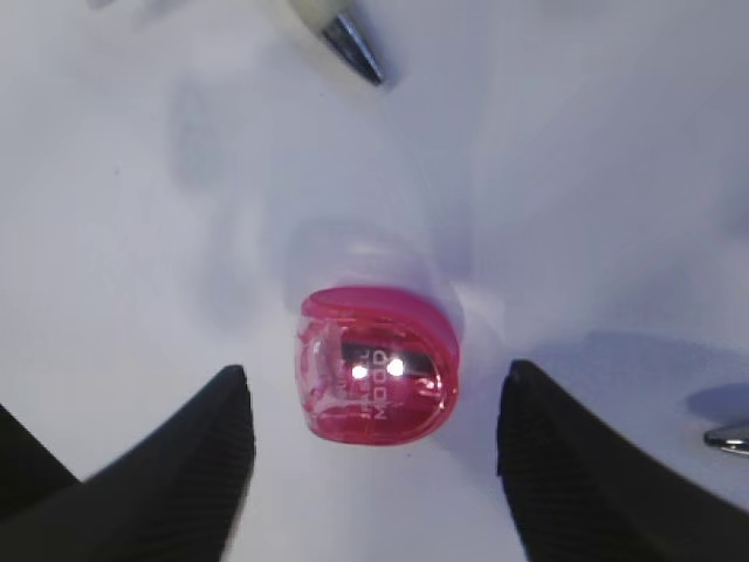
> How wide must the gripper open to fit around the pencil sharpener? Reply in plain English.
About 4.0 cm.
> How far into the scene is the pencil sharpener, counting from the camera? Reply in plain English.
Close to 13.8 cm.
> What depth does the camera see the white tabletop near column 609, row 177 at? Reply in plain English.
13.3 cm, roughly.
